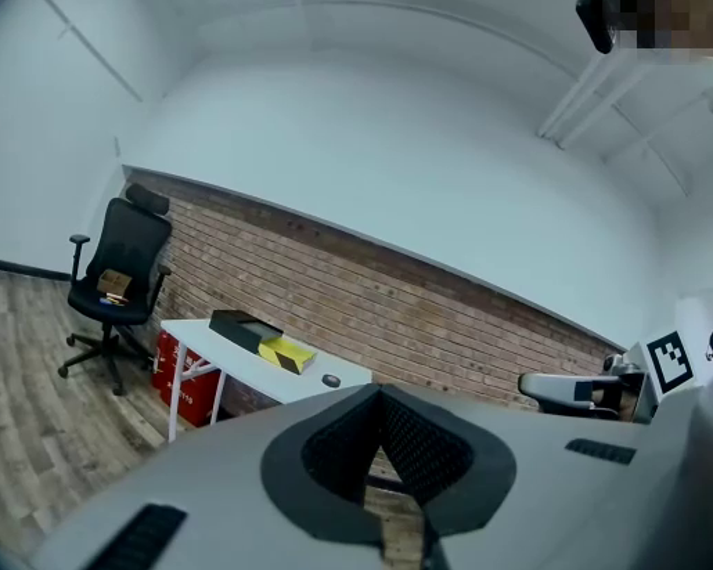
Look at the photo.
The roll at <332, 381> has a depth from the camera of 75.6 cm.
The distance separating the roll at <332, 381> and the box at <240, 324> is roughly 42.4 cm.
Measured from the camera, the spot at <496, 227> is 101.3 cm away.
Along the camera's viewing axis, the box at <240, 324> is 77.4 cm out.
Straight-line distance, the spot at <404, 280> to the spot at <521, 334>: 82.9 cm.
